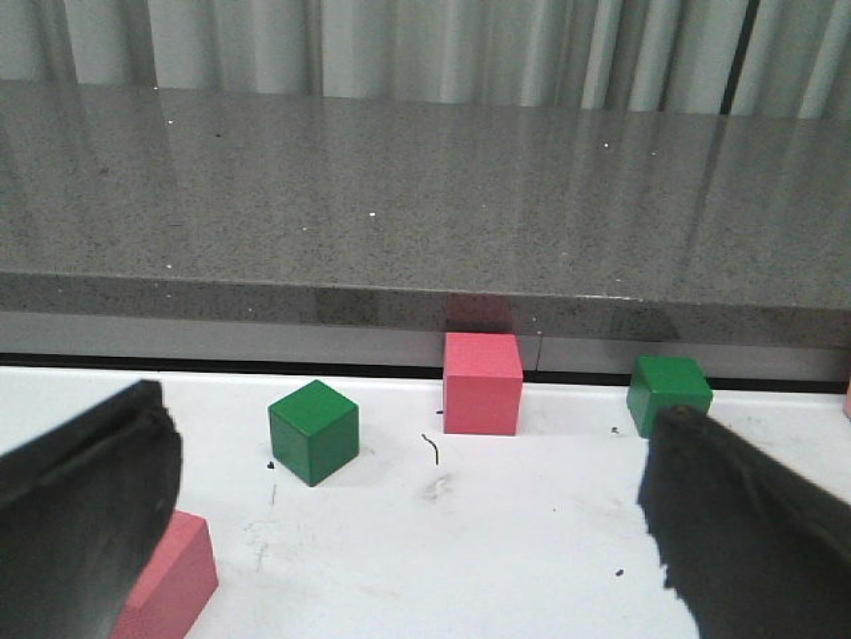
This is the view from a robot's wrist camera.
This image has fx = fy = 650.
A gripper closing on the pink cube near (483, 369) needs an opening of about 6.0 centimetres.
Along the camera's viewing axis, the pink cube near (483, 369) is 51.1 centimetres out.
